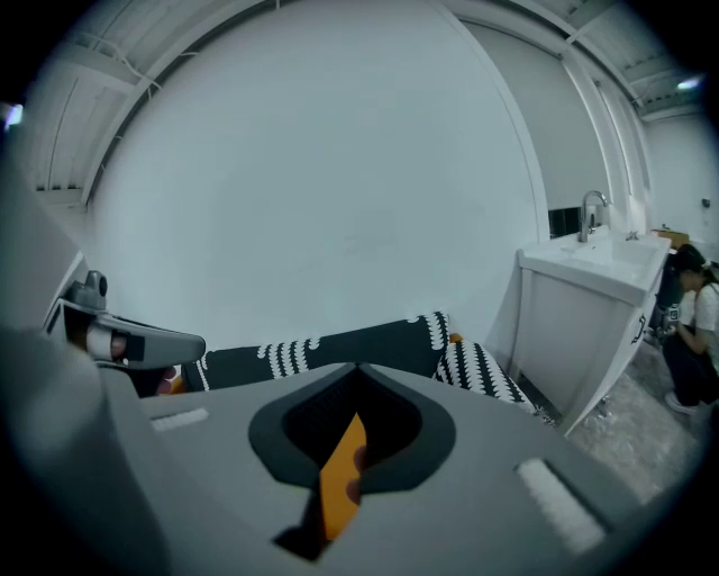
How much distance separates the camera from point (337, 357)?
2.033ft

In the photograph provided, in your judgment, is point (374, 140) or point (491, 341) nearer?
point (374, 140)

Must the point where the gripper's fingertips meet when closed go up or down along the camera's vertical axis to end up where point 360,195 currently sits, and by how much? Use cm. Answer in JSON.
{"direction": "up", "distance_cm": 35.6}

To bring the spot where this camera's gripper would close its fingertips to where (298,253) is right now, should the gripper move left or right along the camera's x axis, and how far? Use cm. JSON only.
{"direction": "left", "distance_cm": 21.9}

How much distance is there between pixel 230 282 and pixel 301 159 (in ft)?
1.94

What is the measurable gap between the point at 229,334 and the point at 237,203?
0.63 meters

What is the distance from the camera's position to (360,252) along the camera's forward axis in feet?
1.97

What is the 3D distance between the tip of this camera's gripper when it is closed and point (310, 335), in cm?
64.9

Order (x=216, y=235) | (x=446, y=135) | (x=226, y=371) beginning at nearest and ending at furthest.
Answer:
1. (x=446, y=135)
2. (x=216, y=235)
3. (x=226, y=371)

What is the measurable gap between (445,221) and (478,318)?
44.8cm

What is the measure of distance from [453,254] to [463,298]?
19.0 centimetres

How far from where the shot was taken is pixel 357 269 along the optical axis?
61.6cm

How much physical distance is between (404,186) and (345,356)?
655 mm

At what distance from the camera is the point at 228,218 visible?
0.58 m

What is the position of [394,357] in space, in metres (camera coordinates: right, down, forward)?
(0.134, 0.274, 0.594)

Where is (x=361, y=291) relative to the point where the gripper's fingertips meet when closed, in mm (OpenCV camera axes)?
(16, -21, 532)

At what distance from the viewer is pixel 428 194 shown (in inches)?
20.94

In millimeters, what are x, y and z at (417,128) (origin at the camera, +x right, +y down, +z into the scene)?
(210, -553, 465)

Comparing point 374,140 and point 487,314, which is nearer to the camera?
point 374,140

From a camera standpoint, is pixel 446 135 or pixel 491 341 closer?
pixel 446 135

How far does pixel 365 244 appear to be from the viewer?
1.940ft

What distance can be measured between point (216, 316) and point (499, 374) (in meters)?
1.18

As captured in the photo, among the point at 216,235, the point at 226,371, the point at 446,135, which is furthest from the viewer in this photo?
the point at 226,371

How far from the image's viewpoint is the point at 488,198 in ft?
1.70

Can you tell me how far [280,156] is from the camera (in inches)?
20.05

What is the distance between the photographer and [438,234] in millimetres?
569

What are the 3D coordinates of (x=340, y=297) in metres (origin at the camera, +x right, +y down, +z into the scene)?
(-0.069, 0.055, 0.648)
